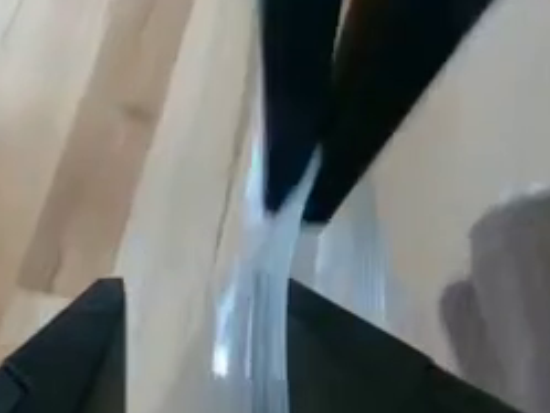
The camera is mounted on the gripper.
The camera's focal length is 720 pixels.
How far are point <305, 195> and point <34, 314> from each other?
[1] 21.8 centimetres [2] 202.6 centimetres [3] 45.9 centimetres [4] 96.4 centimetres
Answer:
1
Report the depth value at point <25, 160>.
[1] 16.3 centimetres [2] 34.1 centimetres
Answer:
2
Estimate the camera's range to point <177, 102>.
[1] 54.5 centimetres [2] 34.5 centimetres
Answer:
2
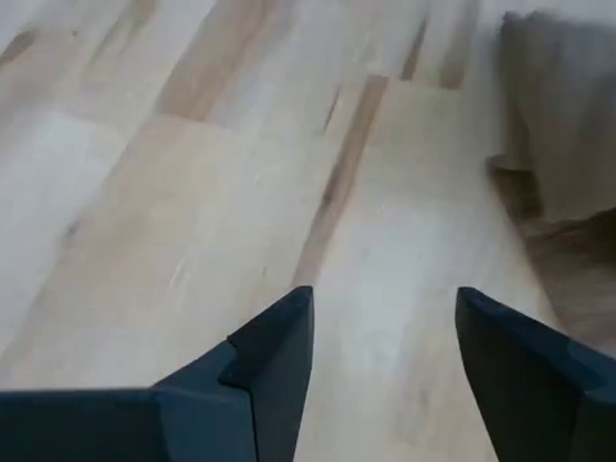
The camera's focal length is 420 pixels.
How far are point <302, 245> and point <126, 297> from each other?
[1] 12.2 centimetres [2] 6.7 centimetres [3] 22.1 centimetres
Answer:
2
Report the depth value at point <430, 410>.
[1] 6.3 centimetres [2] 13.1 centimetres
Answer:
2
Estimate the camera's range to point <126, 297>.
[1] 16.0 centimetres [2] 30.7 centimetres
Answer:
1
